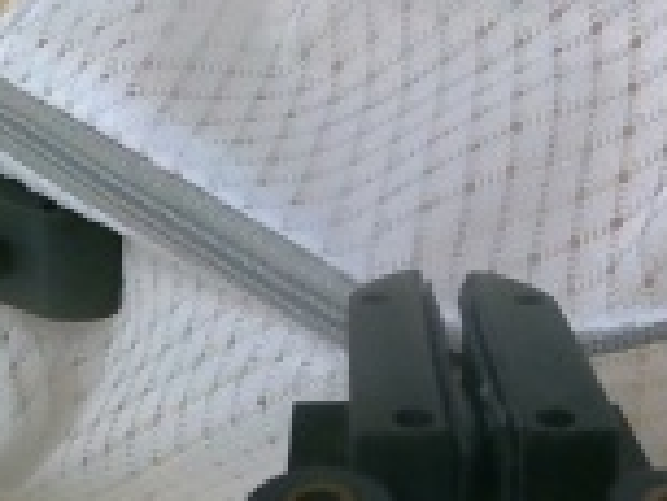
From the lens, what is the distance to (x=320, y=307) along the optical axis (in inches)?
4.99

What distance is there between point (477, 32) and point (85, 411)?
0.326ft

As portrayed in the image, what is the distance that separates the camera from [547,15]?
174 millimetres

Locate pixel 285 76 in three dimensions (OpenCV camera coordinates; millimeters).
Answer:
(-8, -31, 172)

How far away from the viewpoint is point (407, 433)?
0.075m

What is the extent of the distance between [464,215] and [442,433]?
100mm

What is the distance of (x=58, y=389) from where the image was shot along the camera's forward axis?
16.3 cm

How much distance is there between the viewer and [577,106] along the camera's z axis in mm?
167

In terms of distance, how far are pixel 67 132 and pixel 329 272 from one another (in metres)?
0.047

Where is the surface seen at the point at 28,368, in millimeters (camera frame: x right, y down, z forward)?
(-51, 20, 161)

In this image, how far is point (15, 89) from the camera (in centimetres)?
14.8

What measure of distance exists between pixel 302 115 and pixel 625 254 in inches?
2.40

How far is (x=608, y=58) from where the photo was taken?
16.6 centimetres

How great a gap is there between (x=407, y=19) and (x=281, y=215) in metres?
0.059

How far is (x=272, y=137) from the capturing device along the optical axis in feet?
0.534

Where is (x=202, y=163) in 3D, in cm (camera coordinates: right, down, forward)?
(-1.9, -1.3, 14.2)

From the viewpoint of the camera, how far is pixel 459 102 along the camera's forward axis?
0.583ft

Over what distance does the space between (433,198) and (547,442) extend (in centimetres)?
10.4
